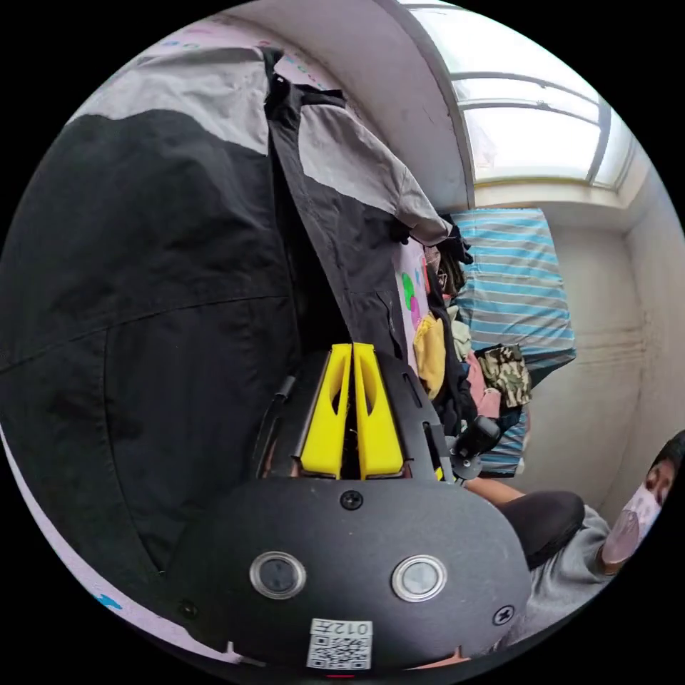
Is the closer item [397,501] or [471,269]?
[397,501]

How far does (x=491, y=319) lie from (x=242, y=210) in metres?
1.576

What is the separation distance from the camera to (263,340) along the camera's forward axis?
0.575 ft

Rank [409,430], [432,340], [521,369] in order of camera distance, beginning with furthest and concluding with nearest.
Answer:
[521,369]
[432,340]
[409,430]

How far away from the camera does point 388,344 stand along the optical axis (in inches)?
15.16

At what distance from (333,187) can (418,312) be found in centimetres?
55.4

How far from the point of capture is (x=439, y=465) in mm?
61

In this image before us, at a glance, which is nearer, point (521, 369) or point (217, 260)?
point (217, 260)

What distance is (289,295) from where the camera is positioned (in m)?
0.199

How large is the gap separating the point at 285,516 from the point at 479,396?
132.2 centimetres

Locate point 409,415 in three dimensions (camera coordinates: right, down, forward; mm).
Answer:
(26, 27, 77)

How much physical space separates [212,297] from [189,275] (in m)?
0.026

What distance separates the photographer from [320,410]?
0.263 ft

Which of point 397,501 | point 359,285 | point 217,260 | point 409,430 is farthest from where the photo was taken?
point 359,285

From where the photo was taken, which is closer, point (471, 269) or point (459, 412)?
point (459, 412)

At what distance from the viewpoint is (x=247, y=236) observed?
158mm

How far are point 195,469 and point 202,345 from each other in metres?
0.096

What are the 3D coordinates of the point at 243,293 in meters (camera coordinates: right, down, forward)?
(-0.089, -0.048, 0.158)

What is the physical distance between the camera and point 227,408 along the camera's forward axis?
14.3cm

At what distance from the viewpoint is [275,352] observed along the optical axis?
0.613 feet

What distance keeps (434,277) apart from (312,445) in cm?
106.4

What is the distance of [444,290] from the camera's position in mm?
1006

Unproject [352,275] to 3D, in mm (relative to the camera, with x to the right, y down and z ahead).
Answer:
(11, -115, 307)
